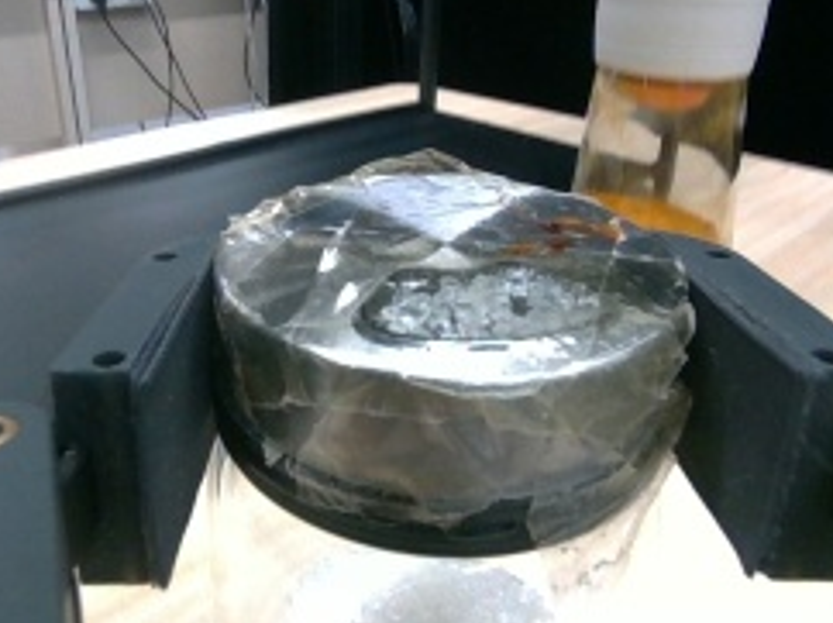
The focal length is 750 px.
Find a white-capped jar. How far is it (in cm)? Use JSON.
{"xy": [676, 94], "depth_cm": 22.8}
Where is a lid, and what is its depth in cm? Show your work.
Position in the image: (452, 332)
Endpoints: (224, 345), (682, 366)
Span in pixels = √((682 − 224)² + (366 − 345)²) = 458 px
Actual span ≈ 5.0 cm
Depth = focal length × actual span / span in pixels = 750 × 5.0 / 458 = 8.2 cm
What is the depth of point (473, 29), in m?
1.278
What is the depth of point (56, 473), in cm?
6.4
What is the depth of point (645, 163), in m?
0.238
